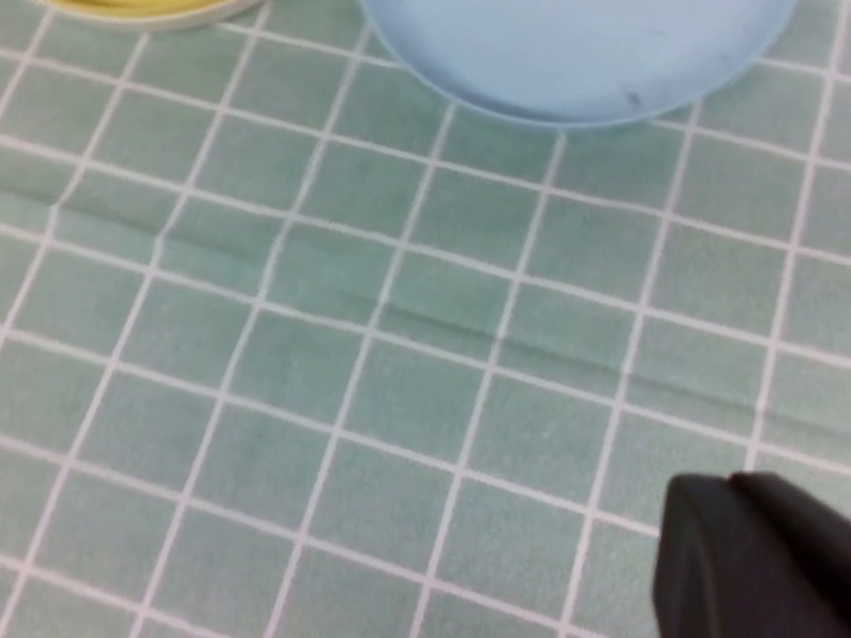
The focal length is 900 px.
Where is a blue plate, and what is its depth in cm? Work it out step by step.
Pixel: (542, 21)
Edge pixels: (372, 22), (785, 22)
Size in pixels = 785 - 372 = 413 px
True size ≈ 17.5 cm
Depth = focal length · true size / size in pixels = 900 · 17.5 / 413 = 38.1 cm
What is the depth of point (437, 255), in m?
0.365
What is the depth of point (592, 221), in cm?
36.5
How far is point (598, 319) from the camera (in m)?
0.351
